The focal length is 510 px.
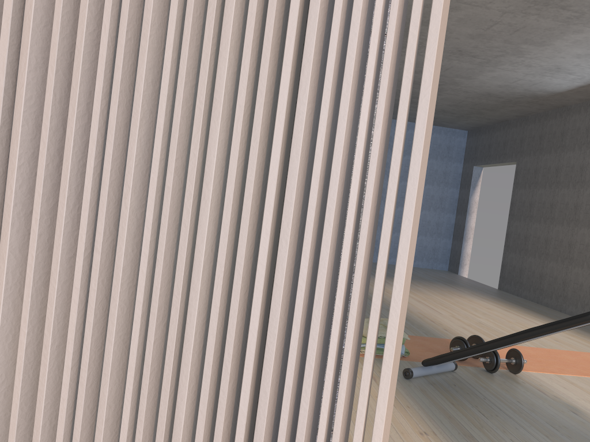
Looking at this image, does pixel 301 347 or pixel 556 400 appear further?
pixel 556 400

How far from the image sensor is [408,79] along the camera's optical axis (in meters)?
0.74

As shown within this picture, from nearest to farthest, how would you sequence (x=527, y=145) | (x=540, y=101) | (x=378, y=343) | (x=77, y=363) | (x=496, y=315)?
(x=77, y=363)
(x=378, y=343)
(x=496, y=315)
(x=540, y=101)
(x=527, y=145)

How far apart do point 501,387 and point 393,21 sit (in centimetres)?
307

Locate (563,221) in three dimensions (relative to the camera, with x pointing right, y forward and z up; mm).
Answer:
(3579, 6804, -4)

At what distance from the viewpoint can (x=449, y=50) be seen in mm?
5357

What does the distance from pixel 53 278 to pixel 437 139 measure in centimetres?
983

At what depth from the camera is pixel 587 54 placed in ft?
16.2

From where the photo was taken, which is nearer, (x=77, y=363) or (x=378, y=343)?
(x=77, y=363)

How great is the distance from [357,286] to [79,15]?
1.76ft

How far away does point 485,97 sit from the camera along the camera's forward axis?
7.14 meters

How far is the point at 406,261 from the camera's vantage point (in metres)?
0.75

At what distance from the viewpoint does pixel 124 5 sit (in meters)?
0.69

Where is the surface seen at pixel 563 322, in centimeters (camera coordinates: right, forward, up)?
(132, 252, -50)

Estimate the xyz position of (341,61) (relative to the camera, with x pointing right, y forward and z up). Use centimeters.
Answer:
(7, 76, 24)

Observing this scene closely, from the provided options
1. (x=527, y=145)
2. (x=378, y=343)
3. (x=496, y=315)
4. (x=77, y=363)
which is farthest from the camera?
(x=527, y=145)

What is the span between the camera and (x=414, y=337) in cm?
424

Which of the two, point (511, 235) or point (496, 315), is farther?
point (511, 235)

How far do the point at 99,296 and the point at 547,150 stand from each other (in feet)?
25.5

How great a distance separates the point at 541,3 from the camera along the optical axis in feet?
13.0

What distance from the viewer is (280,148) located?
722 millimetres

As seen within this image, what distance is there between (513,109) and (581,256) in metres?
2.49

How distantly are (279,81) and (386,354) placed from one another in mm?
437
